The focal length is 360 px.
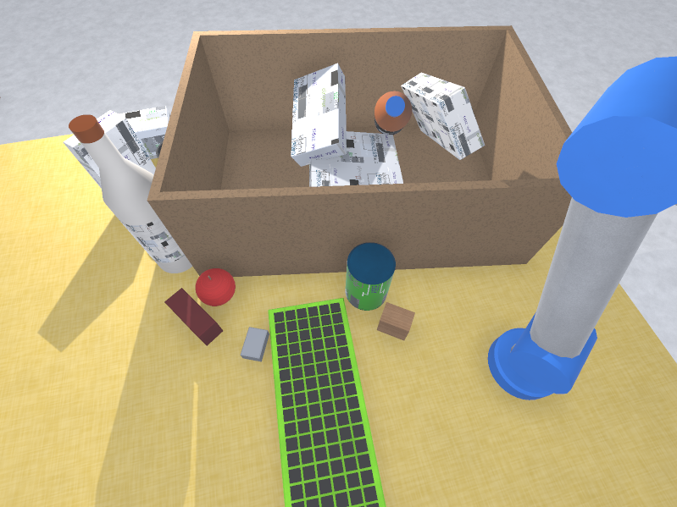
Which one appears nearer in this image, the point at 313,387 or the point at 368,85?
the point at 313,387

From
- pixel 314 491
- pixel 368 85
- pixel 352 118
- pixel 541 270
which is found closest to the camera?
pixel 314 491

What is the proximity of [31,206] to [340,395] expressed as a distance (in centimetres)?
72.2

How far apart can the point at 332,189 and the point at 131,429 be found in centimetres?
45.2

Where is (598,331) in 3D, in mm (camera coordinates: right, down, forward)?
(439, 132, 608)

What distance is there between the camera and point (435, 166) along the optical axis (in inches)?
31.29

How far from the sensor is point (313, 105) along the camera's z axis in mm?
676

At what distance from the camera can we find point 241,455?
0.507m

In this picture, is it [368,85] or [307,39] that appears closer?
[307,39]

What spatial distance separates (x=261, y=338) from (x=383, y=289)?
0.208 m

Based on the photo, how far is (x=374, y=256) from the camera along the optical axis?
550mm

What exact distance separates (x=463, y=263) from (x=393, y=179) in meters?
0.200

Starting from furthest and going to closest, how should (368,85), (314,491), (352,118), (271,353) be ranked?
(352,118) > (368,85) > (271,353) > (314,491)

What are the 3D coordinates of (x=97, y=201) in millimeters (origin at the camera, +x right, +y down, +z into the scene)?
(-495, -107, 738)

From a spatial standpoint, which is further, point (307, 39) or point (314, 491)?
point (307, 39)

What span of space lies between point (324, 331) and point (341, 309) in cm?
4.8

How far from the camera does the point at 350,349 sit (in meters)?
0.573

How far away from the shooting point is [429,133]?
0.621m

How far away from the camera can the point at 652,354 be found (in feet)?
1.932

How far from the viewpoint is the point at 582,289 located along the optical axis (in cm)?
35.3

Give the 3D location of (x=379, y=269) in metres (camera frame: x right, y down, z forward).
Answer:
(0.061, 0.024, 0.538)

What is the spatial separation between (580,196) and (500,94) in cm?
53.5

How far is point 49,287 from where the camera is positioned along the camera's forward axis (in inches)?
25.08
